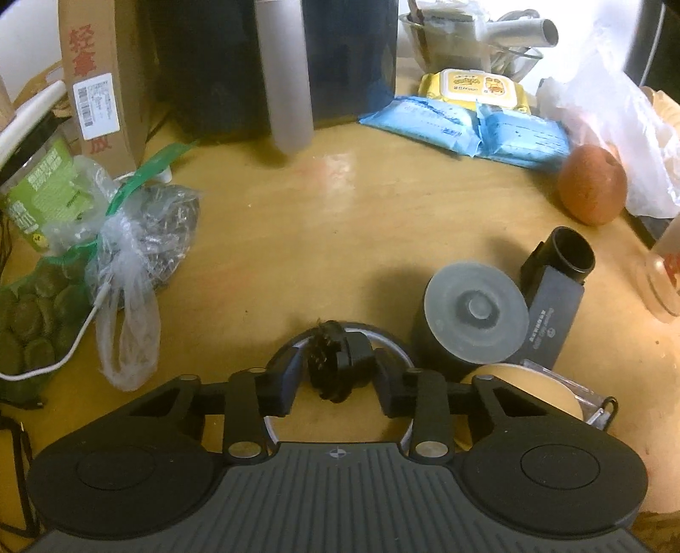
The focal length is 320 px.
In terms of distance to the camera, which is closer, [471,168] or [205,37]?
[205,37]

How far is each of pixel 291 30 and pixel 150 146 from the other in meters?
0.245

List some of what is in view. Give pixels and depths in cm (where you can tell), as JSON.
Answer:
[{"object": "black box", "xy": [550, 310], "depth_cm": 15.0}, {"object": "wooden table", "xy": [341, 220], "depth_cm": 23.3}, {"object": "black tube", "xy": [573, 251], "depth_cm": 16.9}, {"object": "grey lid", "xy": [476, 310], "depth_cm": 14.6}, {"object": "tape ring", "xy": [384, 334]}]

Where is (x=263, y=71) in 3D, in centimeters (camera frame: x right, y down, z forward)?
(-5.3, -15.1, 18.4)

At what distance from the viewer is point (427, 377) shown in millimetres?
94

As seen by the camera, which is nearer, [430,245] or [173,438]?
[173,438]

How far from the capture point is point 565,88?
245mm

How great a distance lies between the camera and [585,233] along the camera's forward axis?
0.230 meters

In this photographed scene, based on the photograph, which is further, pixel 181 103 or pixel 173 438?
pixel 181 103

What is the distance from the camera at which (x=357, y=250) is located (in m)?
0.217

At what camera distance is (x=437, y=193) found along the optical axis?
0.250 meters

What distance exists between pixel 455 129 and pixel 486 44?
149mm

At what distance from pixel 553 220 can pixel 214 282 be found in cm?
29.0

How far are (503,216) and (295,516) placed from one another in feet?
0.862

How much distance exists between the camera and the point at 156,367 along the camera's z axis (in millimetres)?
168

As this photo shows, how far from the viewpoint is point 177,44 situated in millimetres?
193

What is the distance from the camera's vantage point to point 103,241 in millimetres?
185

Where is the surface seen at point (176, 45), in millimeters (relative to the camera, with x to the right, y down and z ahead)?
(-143, -212, 194)
